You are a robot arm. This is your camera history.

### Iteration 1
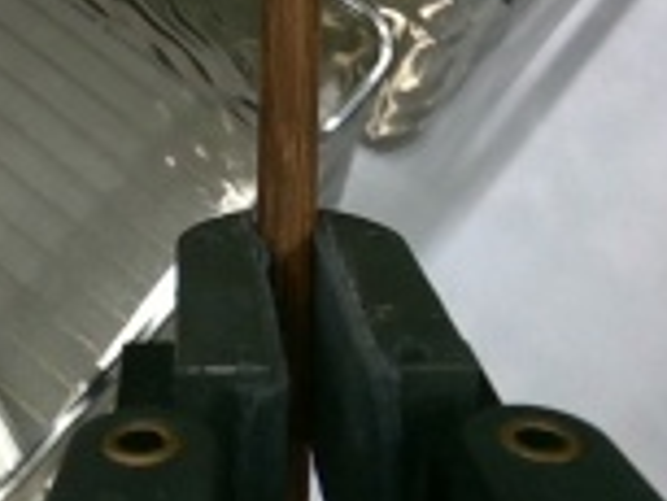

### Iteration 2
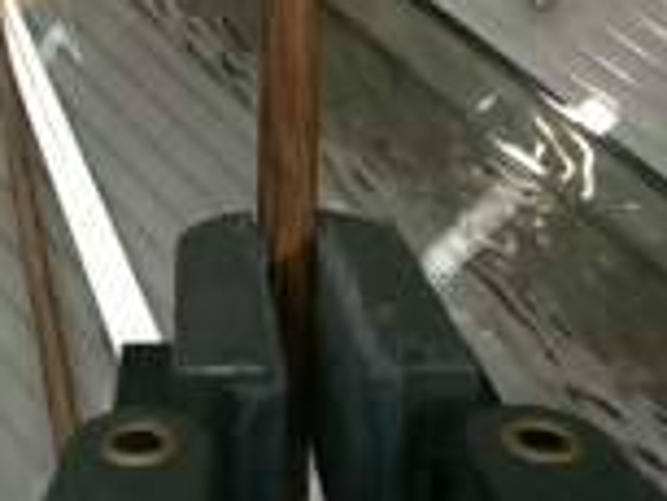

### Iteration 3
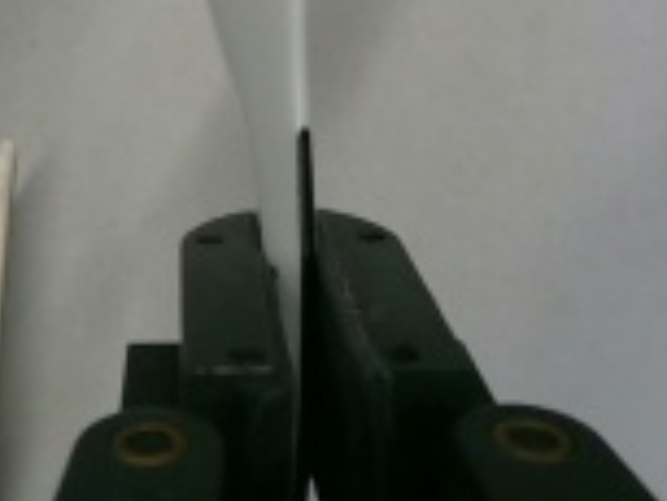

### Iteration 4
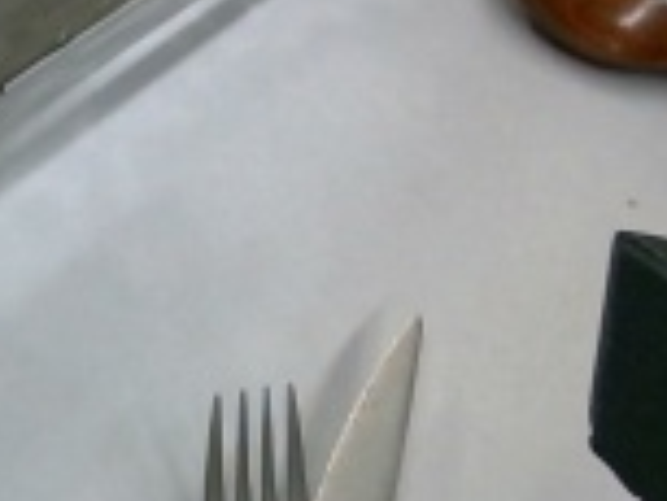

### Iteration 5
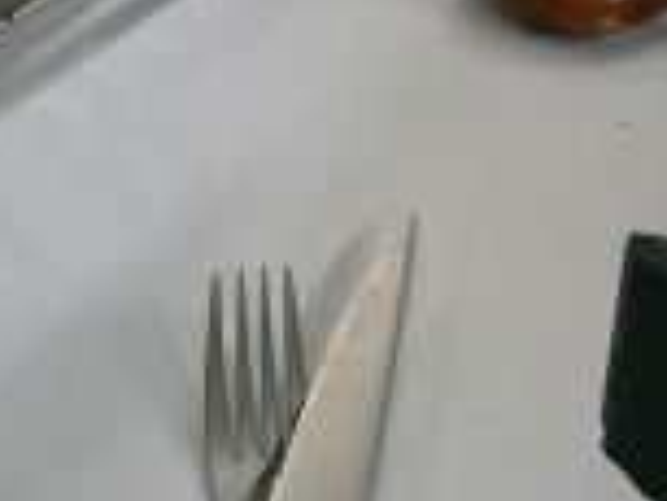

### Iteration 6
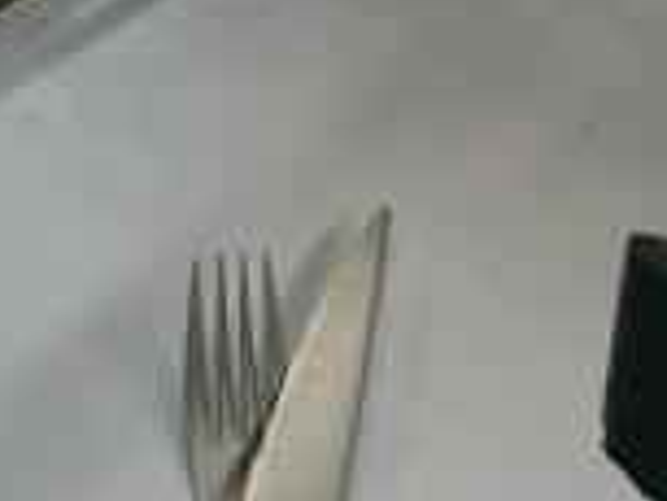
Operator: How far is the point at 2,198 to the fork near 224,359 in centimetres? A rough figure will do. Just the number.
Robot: 7
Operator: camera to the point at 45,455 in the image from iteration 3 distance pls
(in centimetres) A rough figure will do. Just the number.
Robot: 14
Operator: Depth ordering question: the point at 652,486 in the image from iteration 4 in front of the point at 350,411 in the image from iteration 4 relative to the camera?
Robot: yep
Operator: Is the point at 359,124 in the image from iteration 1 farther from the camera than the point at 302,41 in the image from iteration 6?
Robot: nope
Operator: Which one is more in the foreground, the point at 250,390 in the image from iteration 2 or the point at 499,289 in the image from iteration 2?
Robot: point at 250,390 in the image from iteration 2
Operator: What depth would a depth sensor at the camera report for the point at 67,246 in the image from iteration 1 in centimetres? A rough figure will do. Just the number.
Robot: 23
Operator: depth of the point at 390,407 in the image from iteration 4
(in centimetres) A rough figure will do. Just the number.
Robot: 22
